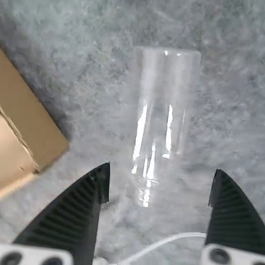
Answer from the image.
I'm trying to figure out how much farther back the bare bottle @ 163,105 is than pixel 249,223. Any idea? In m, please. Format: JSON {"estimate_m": 0.097}
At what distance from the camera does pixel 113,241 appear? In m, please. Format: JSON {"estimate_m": 0.224}
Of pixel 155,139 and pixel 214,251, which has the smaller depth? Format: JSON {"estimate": "pixel 214,251"}
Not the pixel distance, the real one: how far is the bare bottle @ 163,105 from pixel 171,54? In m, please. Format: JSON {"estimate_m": 0.037}
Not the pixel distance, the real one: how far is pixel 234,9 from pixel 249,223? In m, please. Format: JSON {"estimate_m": 0.135}
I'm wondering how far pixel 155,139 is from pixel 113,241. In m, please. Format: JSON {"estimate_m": 0.104}
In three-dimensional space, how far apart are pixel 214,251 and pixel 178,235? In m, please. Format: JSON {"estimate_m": 0.147}
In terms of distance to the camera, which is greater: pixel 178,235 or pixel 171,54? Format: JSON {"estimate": "pixel 178,235"}
